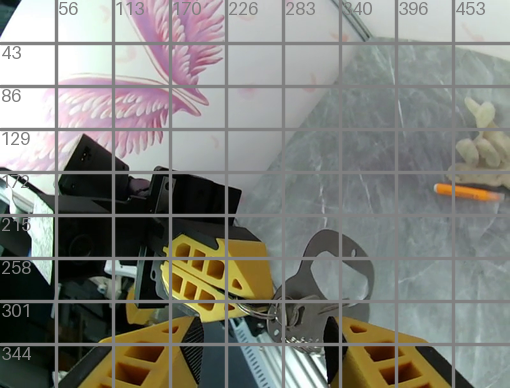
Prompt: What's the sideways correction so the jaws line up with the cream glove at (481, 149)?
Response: 13.2 inches right

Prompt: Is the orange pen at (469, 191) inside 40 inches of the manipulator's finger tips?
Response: yep

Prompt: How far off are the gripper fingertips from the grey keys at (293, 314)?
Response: 1.9 inches

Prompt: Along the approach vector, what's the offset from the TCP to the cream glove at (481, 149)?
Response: 9.4 inches

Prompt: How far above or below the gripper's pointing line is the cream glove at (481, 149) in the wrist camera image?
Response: 0.5 inches up

